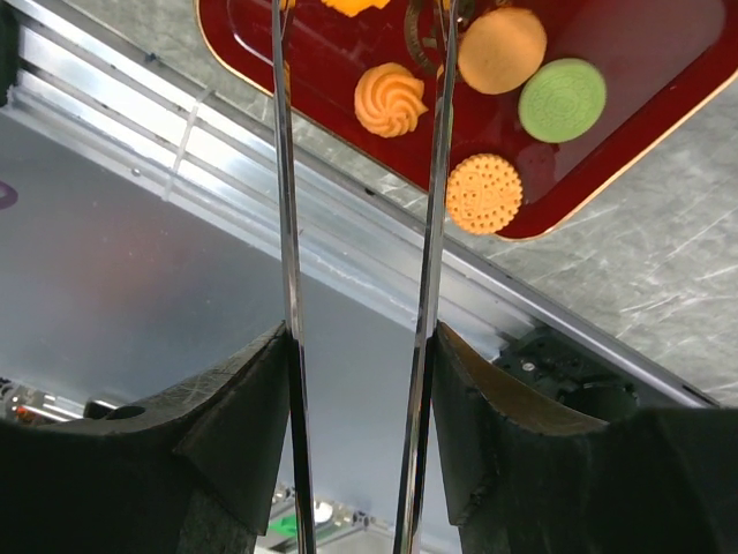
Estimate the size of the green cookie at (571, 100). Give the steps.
Real span ≈ 4.4 cm
Opposite edges: (520, 100), (605, 100)
Span in pixels = 605 - 520 = 85 px
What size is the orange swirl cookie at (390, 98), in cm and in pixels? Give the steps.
Real span ≈ 3.9 cm
Opposite edges: (369, 131), (409, 71)
Span in pixels = sqrt((409 - 369)^2 + (131 - 71)^2) = 72 px
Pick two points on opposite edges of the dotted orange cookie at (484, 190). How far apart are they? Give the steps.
Real span ≈ 4.7 cm
Opposite edges: (484, 155), (484, 233)
Span in pixels = 233 - 155 = 78 px
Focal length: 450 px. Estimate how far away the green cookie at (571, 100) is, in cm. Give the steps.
Depth = focal length * real span / span in pixels = 450 * 4.4 / 85 = 23.3 cm
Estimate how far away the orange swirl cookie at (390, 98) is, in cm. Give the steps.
Depth = focal length * real span / span in pixels = 450 * 3.9 / 72 = 24.4 cm
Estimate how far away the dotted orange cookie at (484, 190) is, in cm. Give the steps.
Depth = focal length * real span / span in pixels = 450 * 4.7 / 78 = 27.1 cm
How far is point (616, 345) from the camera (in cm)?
38.5
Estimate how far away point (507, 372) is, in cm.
40.8
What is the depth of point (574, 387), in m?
0.406
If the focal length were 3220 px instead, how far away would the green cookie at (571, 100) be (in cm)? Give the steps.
Depth = focal length * real span / span in pixels = 3220 * 4.4 / 85 = 166.7 cm
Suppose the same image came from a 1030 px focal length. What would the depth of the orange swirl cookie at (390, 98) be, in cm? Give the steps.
Depth = focal length * real span / span in pixels = 1030 * 3.9 / 72 = 55.8 cm
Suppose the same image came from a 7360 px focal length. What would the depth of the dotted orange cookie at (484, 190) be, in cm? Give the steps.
Depth = focal length * real span / span in pixels = 7360 * 4.7 / 78 = 443.5 cm
